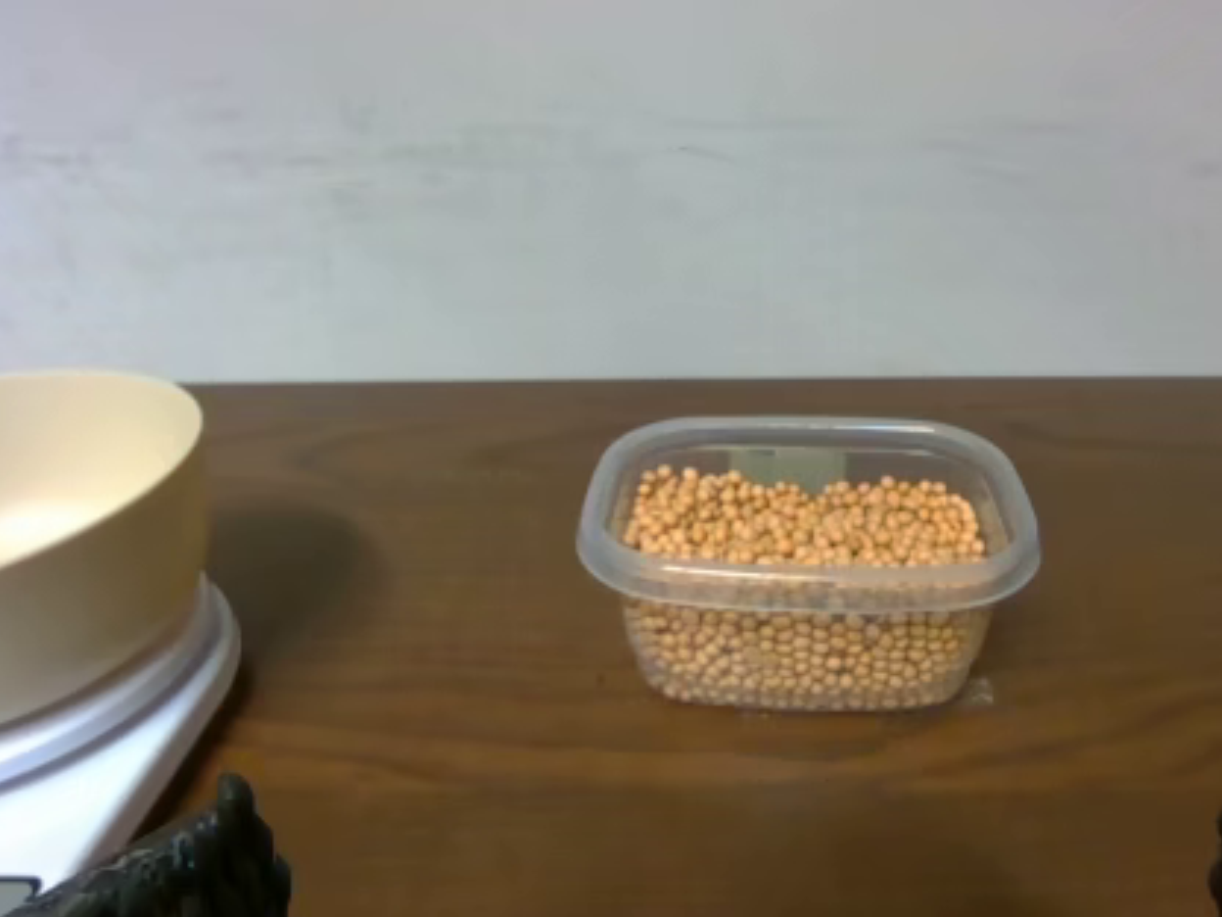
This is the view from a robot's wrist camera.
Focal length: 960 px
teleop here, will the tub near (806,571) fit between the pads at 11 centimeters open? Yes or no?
no
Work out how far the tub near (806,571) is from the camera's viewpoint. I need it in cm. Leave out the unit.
30.2
